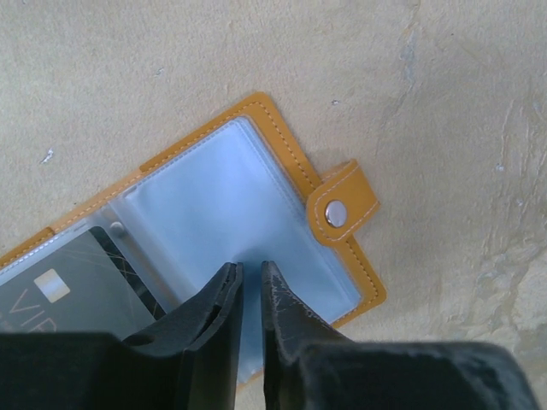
What's the straight distance from the spot at pixel column 327, row 81 over to the spot at pixel column 484, row 69 (inches)? Just the number.

2.7

What's the z-distance of the spot at pixel column 484, row 69 from the camera (inches)? Just the number.

6.2

How far is the spot at pixel column 338, row 151 located from the spot at pixel column 232, row 184 (inches)? Just the number.

1.8

Say the depth of the spot at pixel column 338, row 151. (in inches) Just the number.

6.1

what depth is the spot at pixel column 427, row 176 at
(in inches) Just the number.

6.3

How far from the camera would you say the spot at pixel column 533, row 248 is (inches)? Just the number.

6.7

